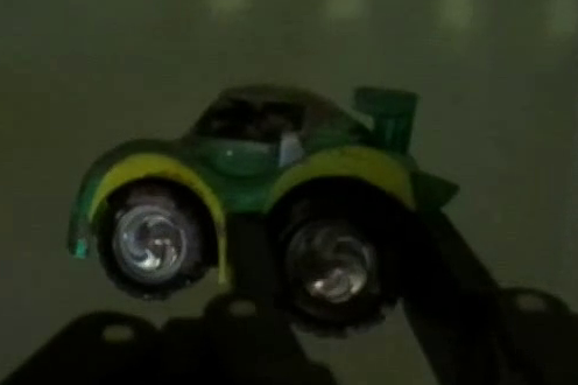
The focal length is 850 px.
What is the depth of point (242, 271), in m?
0.143
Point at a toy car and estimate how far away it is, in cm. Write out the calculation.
Pixel: (281, 159)
Opposite edges: (92, 165), (406, 216)
Apparent size = √((406 - 92)² + (216 - 165)²) = 318 px
True size ≈ 6.6 cm
Depth = focal length × true size / apparent size = 850 × 6.6 / 318 = 17.6 cm
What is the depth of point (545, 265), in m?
0.349
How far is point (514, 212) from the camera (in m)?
0.346
